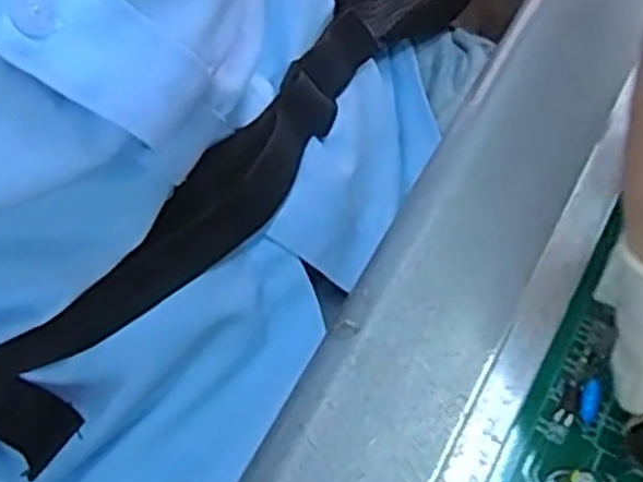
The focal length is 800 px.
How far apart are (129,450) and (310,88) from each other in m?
0.158

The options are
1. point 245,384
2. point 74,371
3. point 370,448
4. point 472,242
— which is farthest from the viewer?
point 245,384

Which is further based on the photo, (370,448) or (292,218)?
(292,218)

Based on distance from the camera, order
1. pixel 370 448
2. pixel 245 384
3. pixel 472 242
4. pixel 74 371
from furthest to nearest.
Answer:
1. pixel 245 384
2. pixel 74 371
3. pixel 472 242
4. pixel 370 448

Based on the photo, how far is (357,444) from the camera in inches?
7.06

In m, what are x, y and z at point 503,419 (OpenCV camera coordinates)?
(0.042, 0.040, 0.185)

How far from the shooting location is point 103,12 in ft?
0.638

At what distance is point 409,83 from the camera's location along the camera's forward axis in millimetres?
395

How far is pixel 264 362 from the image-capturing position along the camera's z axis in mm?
334

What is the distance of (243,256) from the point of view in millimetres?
316

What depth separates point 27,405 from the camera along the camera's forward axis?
0.980ft

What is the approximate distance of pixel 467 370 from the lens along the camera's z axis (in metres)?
0.185

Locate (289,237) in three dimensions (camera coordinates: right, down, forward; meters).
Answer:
(-0.012, -0.002, 0.324)

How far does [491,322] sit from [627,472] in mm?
46

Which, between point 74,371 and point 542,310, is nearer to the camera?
point 542,310

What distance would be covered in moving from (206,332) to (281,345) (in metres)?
0.034

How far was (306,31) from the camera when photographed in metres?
0.330

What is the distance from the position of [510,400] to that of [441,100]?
229mm

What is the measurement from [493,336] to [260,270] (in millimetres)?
148

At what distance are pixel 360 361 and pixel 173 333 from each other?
0.452ft

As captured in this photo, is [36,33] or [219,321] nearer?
[36,33]

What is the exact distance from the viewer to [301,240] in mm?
327

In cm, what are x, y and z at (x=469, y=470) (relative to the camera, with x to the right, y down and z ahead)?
(3.3, 5.1, 18.2)
